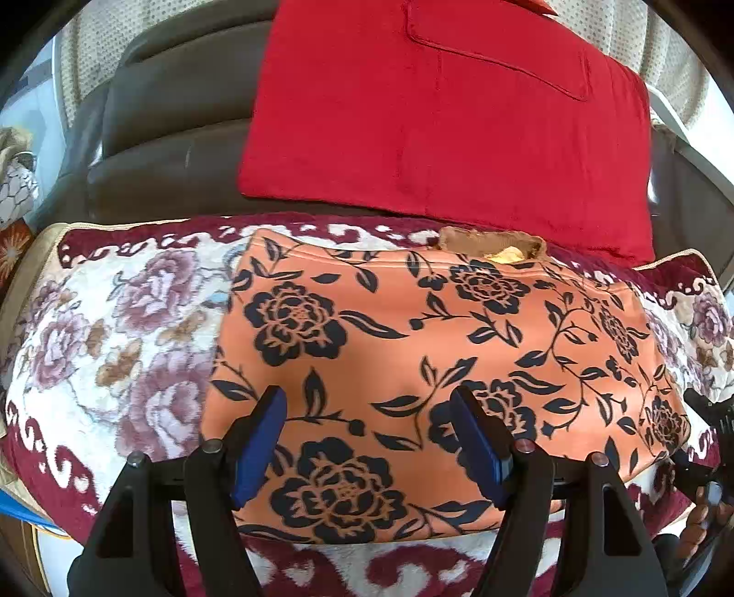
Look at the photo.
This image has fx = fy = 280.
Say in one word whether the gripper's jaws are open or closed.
Open
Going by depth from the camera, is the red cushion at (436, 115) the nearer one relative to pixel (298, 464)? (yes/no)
No
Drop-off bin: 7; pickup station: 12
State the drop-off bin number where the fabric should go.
The fabric should go to drop-off bin 7.
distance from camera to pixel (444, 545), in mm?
136
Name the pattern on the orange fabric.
Black flowers and leafy vines
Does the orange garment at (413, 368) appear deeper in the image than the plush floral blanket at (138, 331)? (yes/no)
No
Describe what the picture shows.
A black gripper with blue-tipped fingers is held over a piece of printed orange fabric on a plush blanket, with a red fabric item leaning against a dark padded backrest behind it.
